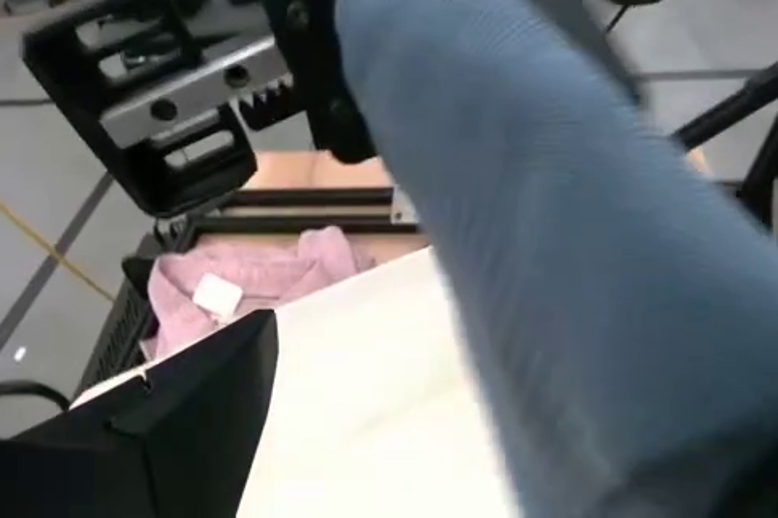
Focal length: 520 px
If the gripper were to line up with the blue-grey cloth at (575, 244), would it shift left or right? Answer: right
